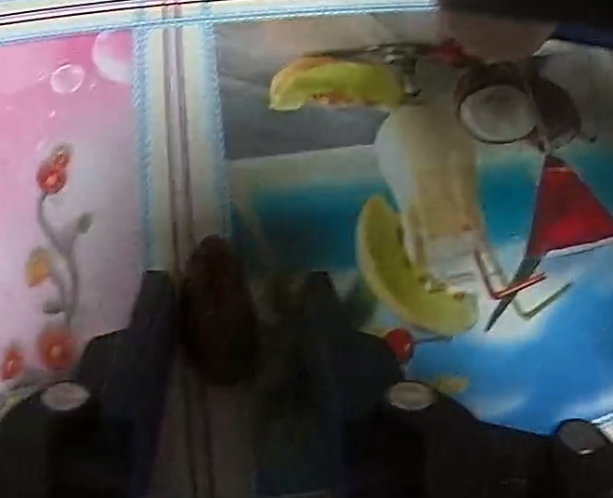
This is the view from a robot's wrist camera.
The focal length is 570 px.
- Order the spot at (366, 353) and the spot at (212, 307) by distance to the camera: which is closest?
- Should be the spot at (366, 353).
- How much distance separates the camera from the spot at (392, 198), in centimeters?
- Maybe 14.6 cm.
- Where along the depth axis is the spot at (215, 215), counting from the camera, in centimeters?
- Roughly 14.0 cm.
